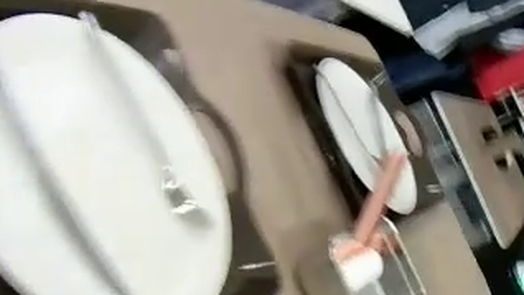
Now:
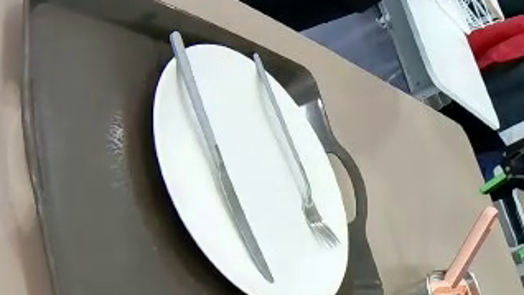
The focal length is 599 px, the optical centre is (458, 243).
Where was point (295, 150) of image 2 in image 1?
[147, 122]
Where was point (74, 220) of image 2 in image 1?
out of view
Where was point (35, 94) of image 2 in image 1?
out of view
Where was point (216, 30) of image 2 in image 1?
out of view
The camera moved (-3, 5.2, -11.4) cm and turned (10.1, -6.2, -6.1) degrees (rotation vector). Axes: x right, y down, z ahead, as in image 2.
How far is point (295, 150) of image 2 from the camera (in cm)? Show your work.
Match in image 1: (147, 122)
Lens distortion: too large to triangulate
Depth ≈ 57.5 cm
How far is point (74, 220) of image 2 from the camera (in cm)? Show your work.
Match in image 1: out of view, so can't triangulate
Depth ≈ 32.3 cm
